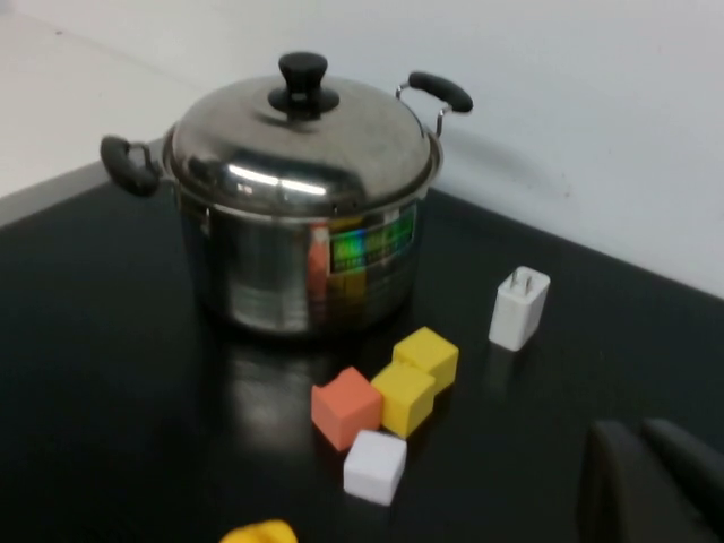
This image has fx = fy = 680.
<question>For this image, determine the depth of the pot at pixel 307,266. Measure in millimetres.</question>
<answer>I'd say 509mm.</answer>
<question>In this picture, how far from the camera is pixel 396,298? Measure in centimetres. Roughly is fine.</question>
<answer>Approximately 58cm.</answer>
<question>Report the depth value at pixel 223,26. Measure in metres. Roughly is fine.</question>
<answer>About 0.94m.</answer>
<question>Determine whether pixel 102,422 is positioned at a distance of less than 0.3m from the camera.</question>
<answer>Nope</answer>
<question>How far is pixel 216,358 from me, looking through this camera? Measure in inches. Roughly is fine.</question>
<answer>That's 22in.</answer>
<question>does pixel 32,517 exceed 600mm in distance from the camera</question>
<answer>Nope</answer>
